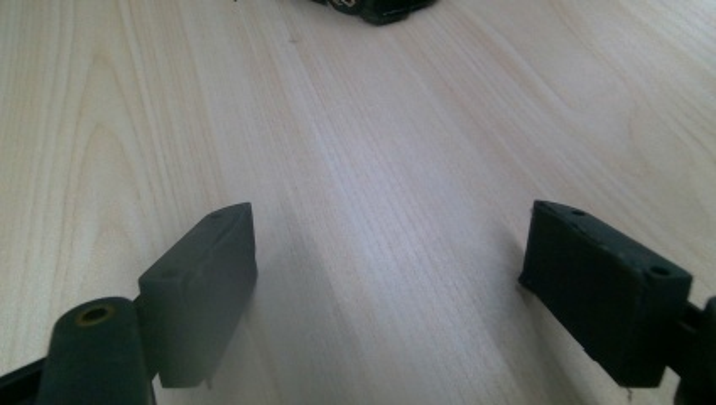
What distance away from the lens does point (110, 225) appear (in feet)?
0.374

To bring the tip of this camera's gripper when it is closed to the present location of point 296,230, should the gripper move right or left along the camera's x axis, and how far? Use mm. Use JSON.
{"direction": "left", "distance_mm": 27}

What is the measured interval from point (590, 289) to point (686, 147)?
9.2 centimetres

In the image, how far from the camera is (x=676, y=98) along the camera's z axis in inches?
5.30

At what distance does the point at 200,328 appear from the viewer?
6.4 centimetres

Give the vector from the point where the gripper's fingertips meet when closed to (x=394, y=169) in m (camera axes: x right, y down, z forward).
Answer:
(0.003, -0.017, 0.010)

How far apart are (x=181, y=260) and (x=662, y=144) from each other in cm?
15.1

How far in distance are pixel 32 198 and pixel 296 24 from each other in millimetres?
118

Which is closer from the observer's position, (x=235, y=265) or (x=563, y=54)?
(x=235, y=265)

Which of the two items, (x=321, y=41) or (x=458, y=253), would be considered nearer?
(x=458, y=253)

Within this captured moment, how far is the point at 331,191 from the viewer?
0.388 feet

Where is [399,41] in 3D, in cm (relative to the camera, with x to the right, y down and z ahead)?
(1.8, -6.8, 15.4)

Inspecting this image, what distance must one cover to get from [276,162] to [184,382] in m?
0.075

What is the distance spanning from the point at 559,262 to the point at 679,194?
0.230ft

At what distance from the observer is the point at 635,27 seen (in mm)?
155

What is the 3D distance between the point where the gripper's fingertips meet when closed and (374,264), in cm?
1.4

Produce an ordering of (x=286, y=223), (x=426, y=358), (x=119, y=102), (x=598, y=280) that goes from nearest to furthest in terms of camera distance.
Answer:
(x=598, y=280), (x=426, y=358), (x=286, y=223), (x=119, y=102)

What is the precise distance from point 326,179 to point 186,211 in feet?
0.149

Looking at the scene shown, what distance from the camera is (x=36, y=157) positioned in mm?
128

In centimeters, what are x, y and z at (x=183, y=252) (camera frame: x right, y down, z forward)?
(-3.2, 0.9, 6.7)

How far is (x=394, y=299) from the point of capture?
101 mm

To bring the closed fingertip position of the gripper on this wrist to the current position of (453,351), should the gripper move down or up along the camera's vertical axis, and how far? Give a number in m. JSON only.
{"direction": "down", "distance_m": 0.032}

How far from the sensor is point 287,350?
9.5 cm

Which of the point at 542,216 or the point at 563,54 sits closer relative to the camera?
the point at 542,216

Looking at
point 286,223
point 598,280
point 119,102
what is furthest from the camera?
point 119,102

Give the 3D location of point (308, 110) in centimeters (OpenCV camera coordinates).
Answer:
(-1.8, -3.4, 13.6)

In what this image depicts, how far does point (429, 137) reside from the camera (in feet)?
0.421
